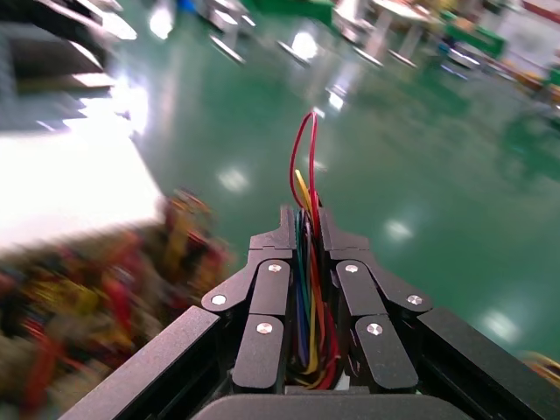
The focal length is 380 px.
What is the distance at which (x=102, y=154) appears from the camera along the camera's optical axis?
99.0 centimetres

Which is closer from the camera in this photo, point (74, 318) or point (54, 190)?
point (74, 318)

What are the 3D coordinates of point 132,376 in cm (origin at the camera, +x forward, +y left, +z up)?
(7.5, 2.9, -3.3)

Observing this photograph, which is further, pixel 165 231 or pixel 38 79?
pixel 38 79

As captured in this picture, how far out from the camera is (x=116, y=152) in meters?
1.009

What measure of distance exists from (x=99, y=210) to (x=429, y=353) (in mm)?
864

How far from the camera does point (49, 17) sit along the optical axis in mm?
333

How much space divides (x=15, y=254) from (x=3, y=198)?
1.569ft

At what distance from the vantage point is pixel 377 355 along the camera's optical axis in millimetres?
79

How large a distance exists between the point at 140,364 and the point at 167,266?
1.465 ft

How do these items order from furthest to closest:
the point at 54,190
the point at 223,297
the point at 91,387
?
the point at 54,190 > the point at 91,387 > the point at 223,297

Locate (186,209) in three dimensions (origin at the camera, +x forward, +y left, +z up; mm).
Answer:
(520, 127, 1)

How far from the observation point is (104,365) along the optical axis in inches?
15.79

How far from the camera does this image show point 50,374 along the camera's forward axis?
39.0 centimetres

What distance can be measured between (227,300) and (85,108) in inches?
70.08

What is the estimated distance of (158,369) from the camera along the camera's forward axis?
0.077 m

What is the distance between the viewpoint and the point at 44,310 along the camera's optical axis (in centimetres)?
39.7

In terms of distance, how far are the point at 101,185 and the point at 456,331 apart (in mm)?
941

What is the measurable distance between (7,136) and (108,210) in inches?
14.18

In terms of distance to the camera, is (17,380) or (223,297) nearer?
(223,297)

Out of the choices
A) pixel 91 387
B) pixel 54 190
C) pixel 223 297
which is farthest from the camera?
pixel 54 190

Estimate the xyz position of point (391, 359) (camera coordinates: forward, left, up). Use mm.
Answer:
(78, -23, -31)

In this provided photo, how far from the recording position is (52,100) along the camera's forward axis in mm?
1541
